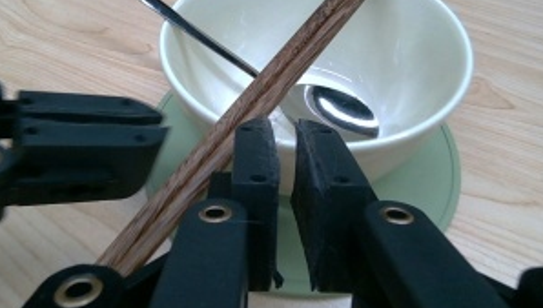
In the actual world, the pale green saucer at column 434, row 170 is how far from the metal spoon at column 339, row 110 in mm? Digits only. 56
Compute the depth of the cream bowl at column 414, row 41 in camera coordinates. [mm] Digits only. 183
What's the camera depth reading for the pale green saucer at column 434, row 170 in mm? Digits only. 199
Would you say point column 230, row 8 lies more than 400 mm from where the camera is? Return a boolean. False
